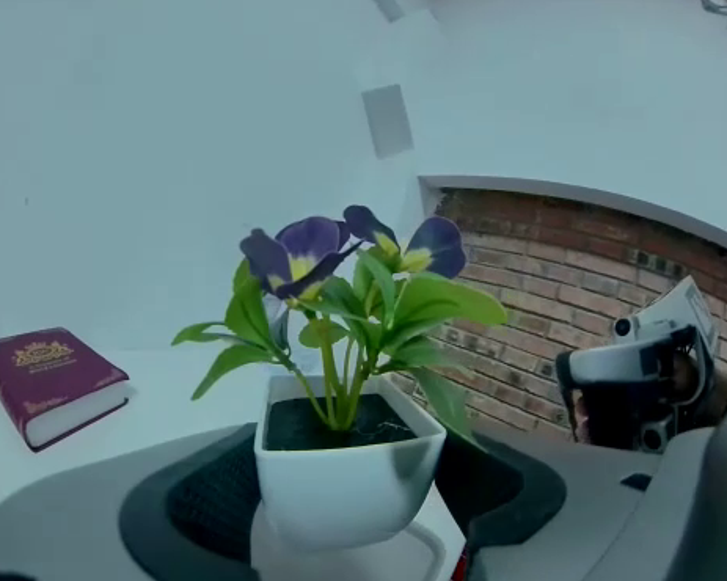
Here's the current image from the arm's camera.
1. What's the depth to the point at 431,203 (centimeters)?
86.0 centimeters
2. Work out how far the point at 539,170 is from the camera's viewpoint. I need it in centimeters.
55.5 centimeters
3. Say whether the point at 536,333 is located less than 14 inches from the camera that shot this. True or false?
false
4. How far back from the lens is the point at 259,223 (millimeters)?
524 millimeters
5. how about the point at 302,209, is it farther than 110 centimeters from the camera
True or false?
false
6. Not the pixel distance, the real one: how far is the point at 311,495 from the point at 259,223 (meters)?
0.566 meters
